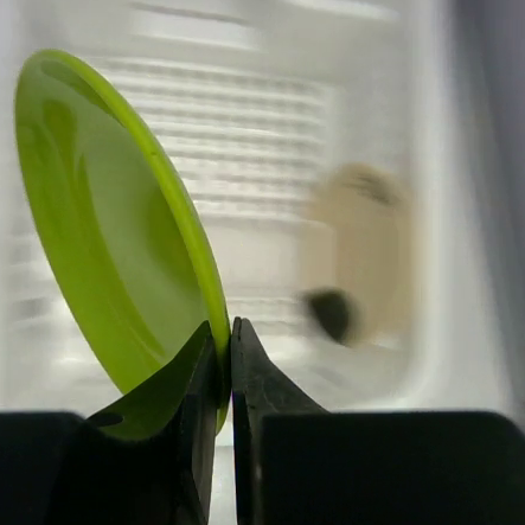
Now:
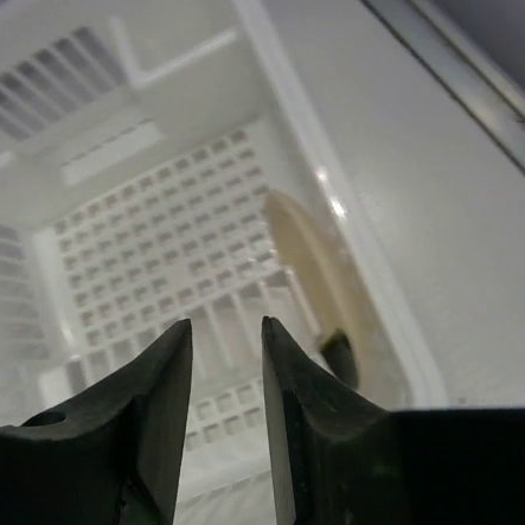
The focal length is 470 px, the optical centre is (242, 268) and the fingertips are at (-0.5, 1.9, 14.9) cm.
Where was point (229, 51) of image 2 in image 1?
[361, 23]
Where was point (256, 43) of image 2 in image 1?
[417, 40]
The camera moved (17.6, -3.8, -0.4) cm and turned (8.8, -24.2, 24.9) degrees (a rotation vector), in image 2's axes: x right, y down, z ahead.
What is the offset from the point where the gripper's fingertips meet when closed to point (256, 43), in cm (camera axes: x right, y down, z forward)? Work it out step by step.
Match in image 1: (417, 40)
Lens distortion: small
Corrected for the turn = (417, 40) rotated by (-8.8, 24.2, -24.9) degrees = (537, -22)
Shift in x = 537 - 256 = 281 px
Pixels from centre = 537 - 242 = 295 px
Depth = (focal length * move right - pixels from centre * move ahead) / shift = (470 * 17.6 - 295 * (-0.4)) / 281 = (8272 - (-118)) / 281 = 8390 / 281 = 29.9 cm
Right of the camera ≈ 0.9 cm
Down from the camera ≈ -14.5 cm
Offset = (right, down, depth) - fingertips = (0.9, -14.5, 29.9) - (-0.5, 1.9, 14.9) = (1.4, -16.4, 15.0) cm
Would the fingertips close on that exact spot? no
